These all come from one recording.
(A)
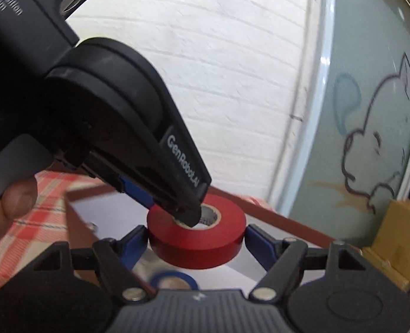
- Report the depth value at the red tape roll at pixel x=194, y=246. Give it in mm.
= 108
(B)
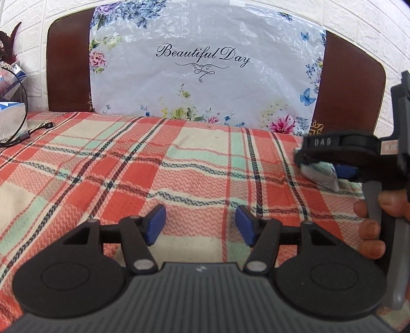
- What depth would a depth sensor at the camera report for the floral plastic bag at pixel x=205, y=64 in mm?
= 300
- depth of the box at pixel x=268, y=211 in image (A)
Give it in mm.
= 246
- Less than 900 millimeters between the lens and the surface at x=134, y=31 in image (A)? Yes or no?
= Yes.
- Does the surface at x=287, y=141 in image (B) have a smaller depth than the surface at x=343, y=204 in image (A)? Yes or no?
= Yes.
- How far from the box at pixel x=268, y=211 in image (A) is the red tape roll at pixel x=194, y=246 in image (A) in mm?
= 160
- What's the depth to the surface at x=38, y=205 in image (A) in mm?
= 297
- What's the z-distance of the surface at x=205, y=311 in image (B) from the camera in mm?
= 41
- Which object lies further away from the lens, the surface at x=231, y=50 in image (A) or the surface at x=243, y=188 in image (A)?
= surface at x=243, y=188 in image (A)
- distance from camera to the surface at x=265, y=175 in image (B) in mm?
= 207
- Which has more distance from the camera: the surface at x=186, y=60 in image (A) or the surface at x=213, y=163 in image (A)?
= surface at x=213, y=163 in image (A)
